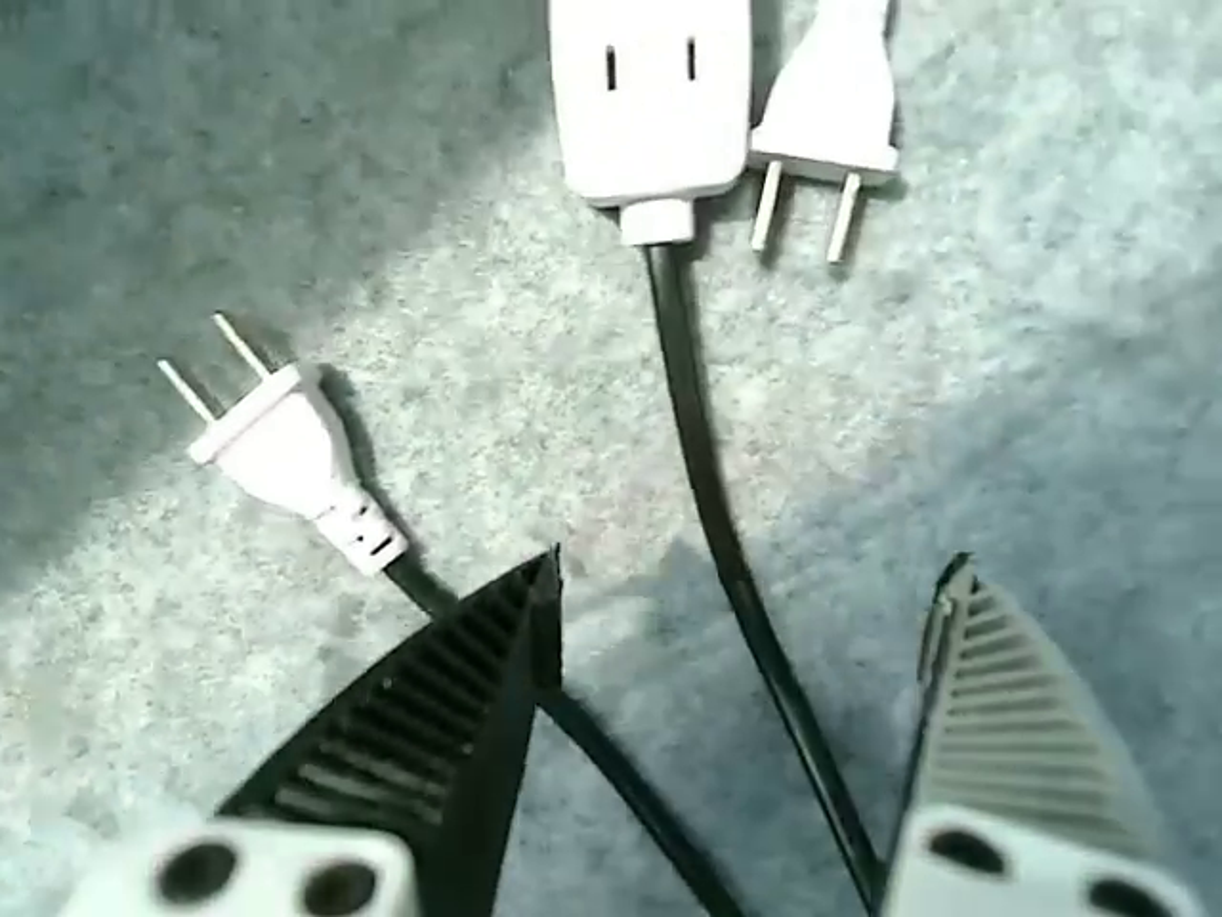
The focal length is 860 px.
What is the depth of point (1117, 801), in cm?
8.1
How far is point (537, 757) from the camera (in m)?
0.164
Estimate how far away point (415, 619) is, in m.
0.162
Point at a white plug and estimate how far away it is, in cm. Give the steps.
Pixel: (277, 444)
Edges: (256, 495), (322, 394)
Size in pixels = sqrt((322 - 256)**2 + (495 - 394)**2) = 121 px
Actual size ~ 2.2 cm
Depth = focal length * actual size / size in pixels = 860 * 2.2 / 121 = 15.6 cm
